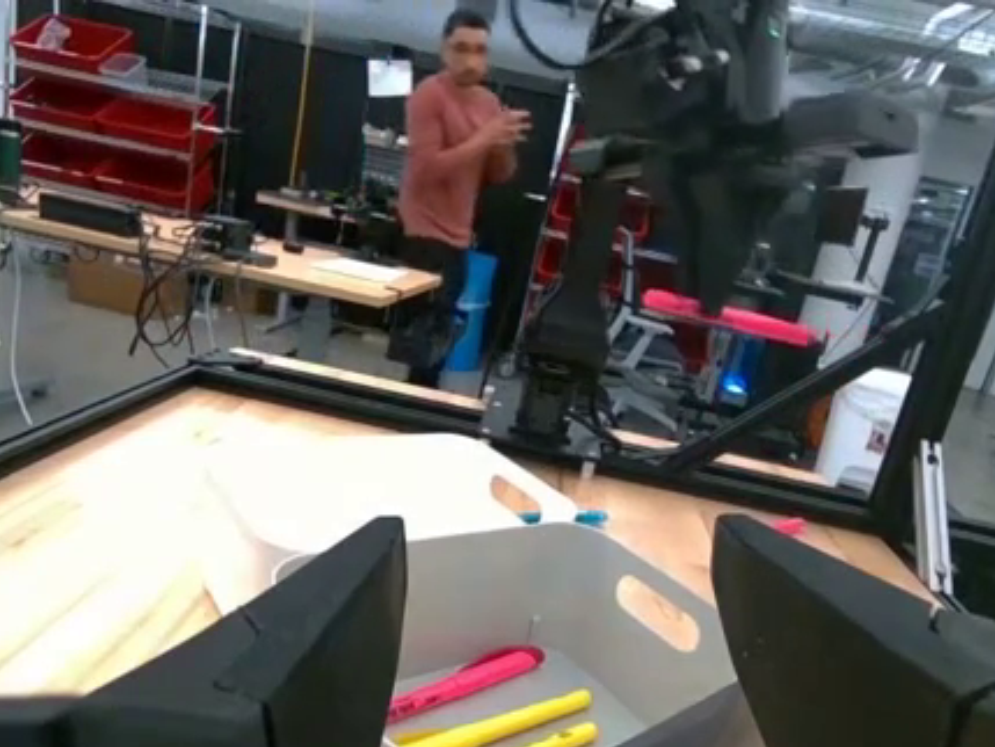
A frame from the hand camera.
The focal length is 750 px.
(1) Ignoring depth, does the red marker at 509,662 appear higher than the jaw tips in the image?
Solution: No.
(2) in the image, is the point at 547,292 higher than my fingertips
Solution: Yes.
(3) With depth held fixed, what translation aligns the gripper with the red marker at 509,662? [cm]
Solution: Left: 0.5 centimeters, then down: 20.6 centimeters.
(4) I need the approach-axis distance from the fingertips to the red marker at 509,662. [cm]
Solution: 24.4 centimeters.
